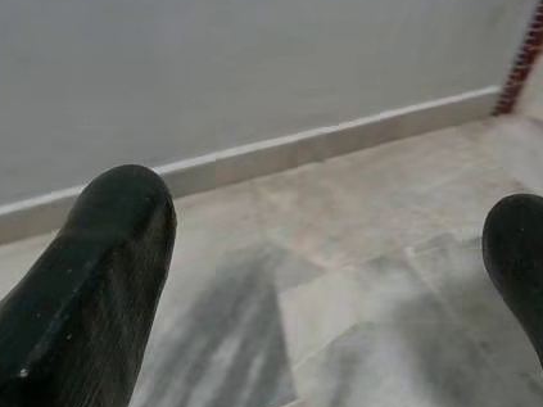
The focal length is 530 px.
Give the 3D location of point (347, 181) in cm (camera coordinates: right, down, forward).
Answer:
(16.3, -4.7, 111.7)

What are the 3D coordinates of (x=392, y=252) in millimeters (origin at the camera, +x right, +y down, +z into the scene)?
(231, 93, 993)

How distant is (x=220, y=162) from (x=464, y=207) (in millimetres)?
511

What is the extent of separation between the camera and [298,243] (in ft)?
3.301

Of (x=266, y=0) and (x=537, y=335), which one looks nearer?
(x=537, y=335)

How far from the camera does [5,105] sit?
83.4cm

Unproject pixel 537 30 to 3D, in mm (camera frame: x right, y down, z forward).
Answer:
(587, -383, 1111)

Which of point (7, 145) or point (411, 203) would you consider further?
point (411, 203)

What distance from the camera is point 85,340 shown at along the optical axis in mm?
64

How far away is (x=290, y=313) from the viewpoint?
2.993 ft

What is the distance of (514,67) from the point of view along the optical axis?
1183 mm

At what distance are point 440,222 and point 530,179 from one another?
269 mm

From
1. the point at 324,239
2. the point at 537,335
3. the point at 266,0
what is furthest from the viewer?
the point at 324,239

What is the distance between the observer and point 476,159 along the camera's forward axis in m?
1.165

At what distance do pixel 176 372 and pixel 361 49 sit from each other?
2.185ft

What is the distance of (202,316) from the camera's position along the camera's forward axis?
908 millimetres

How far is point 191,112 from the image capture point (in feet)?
3.123

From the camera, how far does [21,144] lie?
2.879ft

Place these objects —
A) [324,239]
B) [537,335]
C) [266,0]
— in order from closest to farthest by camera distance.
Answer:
[537,335]
[266,0]
[324,239]

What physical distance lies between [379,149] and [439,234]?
0.261 metres

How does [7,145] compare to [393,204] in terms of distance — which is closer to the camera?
[7,145]

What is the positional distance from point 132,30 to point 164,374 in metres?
0.543

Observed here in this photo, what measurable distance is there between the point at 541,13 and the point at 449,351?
0.744 metres
